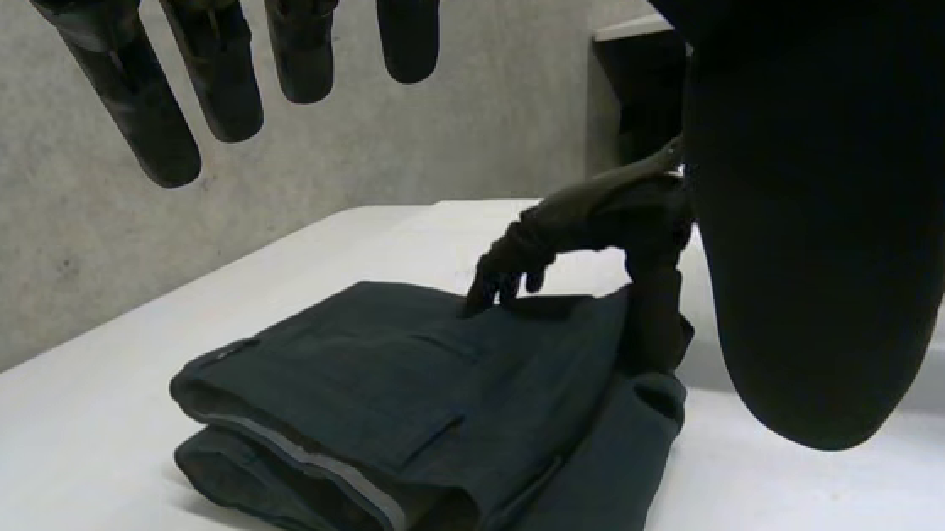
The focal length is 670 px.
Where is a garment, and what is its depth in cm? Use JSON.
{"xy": [393, 428], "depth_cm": 32.2}
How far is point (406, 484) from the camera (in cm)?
29.1
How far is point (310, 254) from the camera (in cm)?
82.8
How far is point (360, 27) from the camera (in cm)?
103.4
